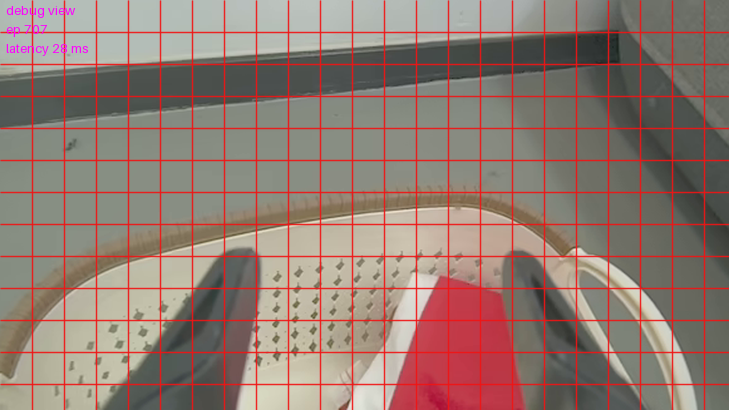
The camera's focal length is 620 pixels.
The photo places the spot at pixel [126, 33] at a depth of 48.6 cm.
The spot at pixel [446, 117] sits 60.3 cm from the camera.
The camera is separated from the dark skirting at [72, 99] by 50.9 cm.
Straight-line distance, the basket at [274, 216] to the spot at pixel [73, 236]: 22.5 cm.
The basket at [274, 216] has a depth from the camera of 30.9 cm.
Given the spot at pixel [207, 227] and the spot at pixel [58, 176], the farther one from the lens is the spot at pixel [58, 176].
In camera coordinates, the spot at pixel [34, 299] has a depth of 25.8 cm.
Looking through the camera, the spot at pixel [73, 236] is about 45.2 cm away.
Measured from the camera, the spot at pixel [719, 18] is 46.7 cm away.
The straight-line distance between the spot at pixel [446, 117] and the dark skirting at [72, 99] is 33.7 cm.
